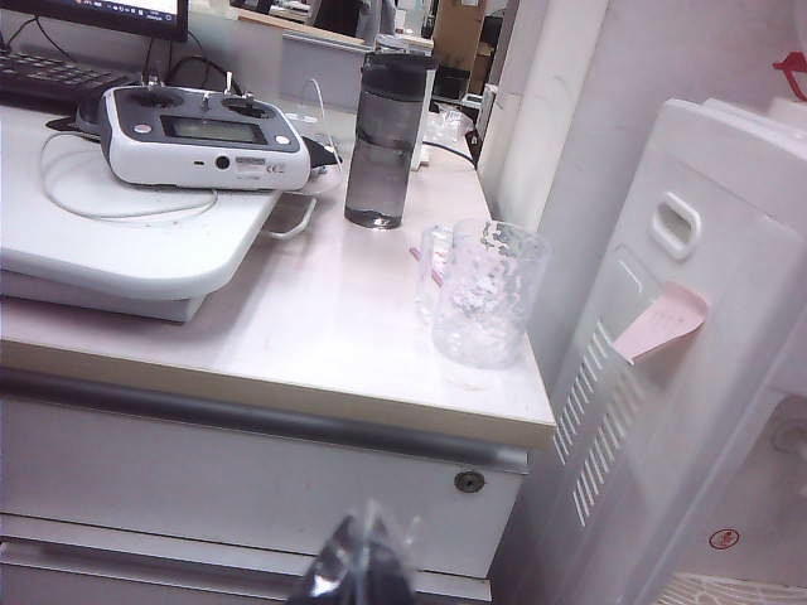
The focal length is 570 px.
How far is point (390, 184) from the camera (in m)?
0.660
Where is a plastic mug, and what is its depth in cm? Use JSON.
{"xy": [483, 294], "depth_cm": 42.3}
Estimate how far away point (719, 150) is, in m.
0.452
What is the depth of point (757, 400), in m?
0.396
